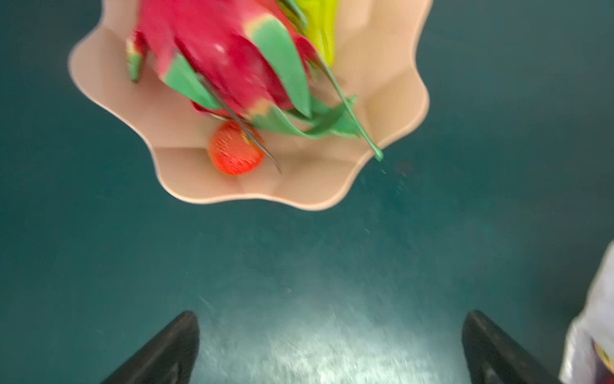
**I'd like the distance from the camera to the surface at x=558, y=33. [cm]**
around 27.3 centimeters

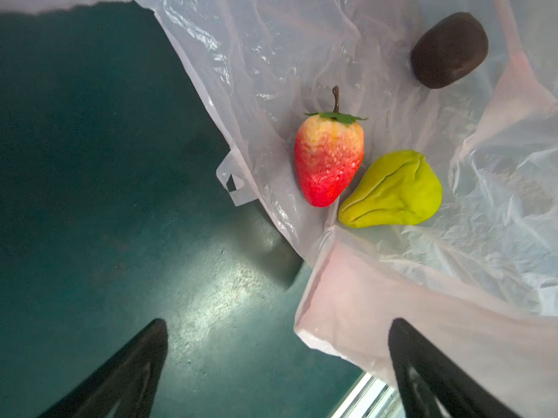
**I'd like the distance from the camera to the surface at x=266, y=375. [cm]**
around 22.3 centimeters

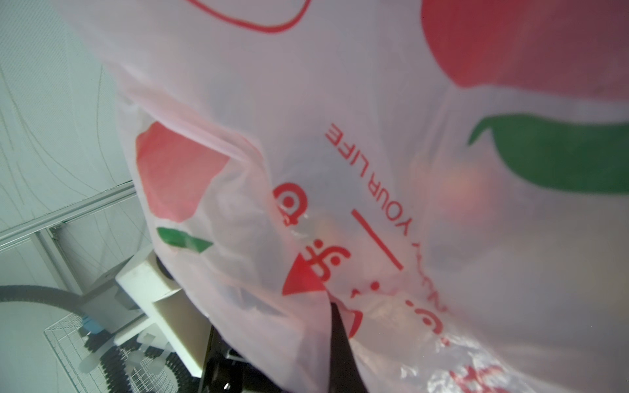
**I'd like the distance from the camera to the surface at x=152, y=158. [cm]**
around 10.0 centimeters

